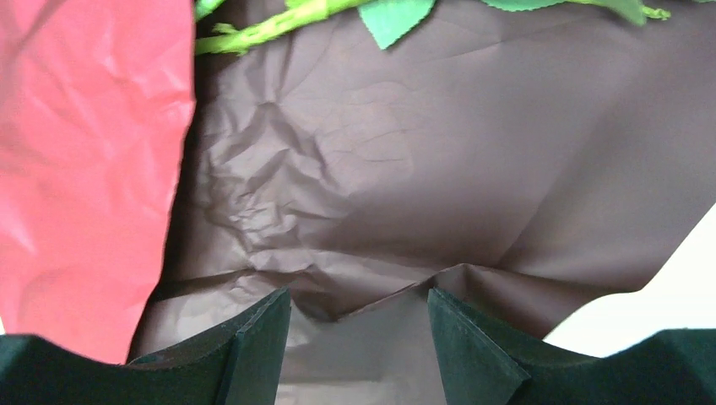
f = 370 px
**depth check: point (485, 150) beyond point (626, 358)? Answer yes or no.**
Yes

**depth from camera for point (133, 46)
(in cm) Answer in a sentence.**
It's about 15.7 cm away.

**Point (200, 290) or point (413, 337), farther from camera? Tell me briefly.**
Looks like point (200, 290).

**how far away is point (452, 104) from point (362, 52)
(in cm) Tell me briefly.**
Around 4.1 cm, point to point.

**Distance of point (200, 290) relative to point (485, 150) in cm? Tell me briefly.**
Somewhere around 16.2 cm.

**Give me the depth of point (452, 104). (in cm) Tell me briefly.**
14.1 cm from the camera.

**Work out how far point (133, 46) is from point (626, 358). (in cm) Tell me briefly.**
roughly 19.4 cm

